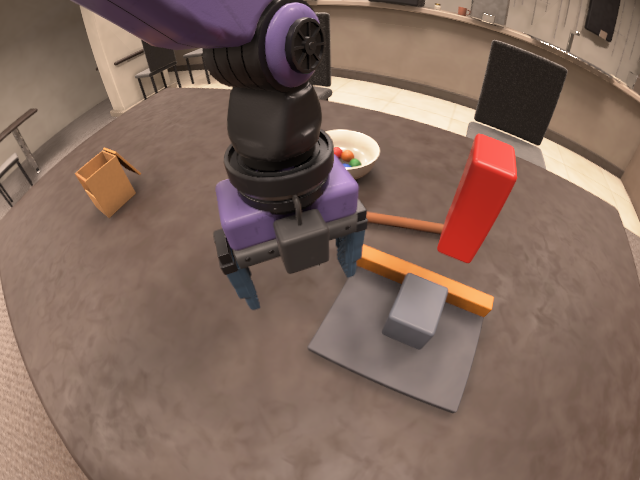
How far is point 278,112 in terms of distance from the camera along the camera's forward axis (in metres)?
0.127

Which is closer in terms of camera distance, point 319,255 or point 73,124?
point 319,255

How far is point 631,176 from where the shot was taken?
1532mm

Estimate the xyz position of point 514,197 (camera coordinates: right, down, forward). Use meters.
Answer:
(0.379, -0.083, 0.450)

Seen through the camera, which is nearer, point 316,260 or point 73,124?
point 316,260

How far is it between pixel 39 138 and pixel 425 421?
588.5 cm

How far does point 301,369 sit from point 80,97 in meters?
5.879

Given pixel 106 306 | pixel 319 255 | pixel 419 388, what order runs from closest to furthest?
pixel 319 255
pixel 419 388
pixel 106 306

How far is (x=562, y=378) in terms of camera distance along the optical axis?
0.236m

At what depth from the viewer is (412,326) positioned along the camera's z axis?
0.249 metres

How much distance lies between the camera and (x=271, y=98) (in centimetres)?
12.7

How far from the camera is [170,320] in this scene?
12.65 inches

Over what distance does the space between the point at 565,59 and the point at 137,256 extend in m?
3.247

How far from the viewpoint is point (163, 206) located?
464 mm

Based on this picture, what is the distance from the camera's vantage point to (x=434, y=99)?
98.46 inches

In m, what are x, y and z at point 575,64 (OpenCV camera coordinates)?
(2.357, -1.619, 1.434)

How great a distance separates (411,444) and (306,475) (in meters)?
0.110

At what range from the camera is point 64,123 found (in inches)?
125.51

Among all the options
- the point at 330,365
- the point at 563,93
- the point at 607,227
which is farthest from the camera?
the point at 563,93

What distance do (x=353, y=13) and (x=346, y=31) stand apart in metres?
0.235

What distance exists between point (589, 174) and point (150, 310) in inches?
127.69

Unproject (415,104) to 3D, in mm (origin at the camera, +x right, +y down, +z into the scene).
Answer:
(924, -1310, 2387)

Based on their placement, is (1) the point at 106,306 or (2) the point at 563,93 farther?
(2) the point at 563,93
